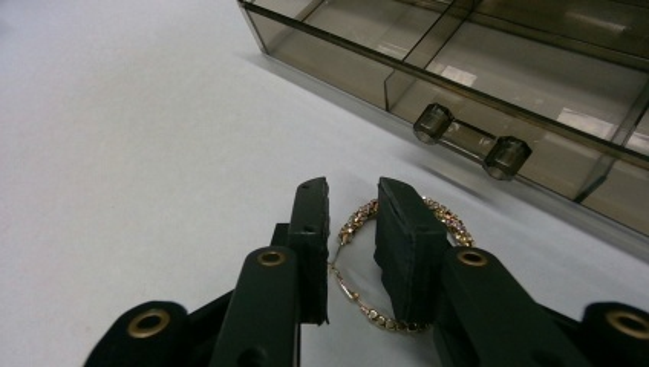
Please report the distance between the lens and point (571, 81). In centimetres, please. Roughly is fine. 13cm.
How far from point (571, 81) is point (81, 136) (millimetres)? About 223mm apart.
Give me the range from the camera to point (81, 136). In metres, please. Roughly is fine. 0.17m or so.
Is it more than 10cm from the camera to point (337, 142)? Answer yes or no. Yes
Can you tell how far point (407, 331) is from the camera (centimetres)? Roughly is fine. I'd say 10cm.
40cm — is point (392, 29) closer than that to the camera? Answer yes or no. Yes
